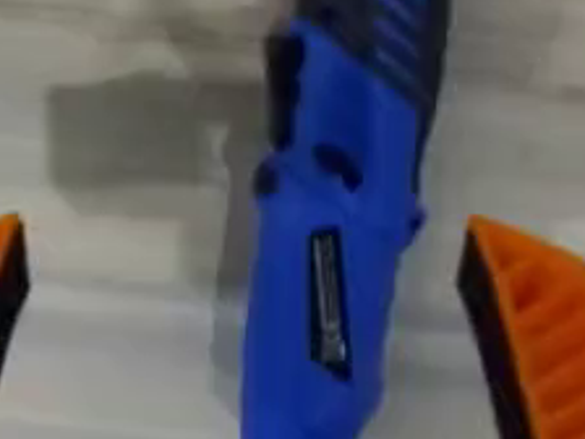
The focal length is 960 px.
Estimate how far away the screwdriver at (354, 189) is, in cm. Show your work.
Physical size ≈ 5.2 cm
Edges: (256, 177), (422, 198)
Size in the image = √((422 − 256)² + (198 − 177)²) = 167 px
Depth = focal length × physical size / size in the image = 960 × 5.2 / 167 = 29.9 cm
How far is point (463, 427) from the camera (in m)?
0.359
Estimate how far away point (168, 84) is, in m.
0.316
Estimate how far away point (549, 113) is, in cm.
32.2
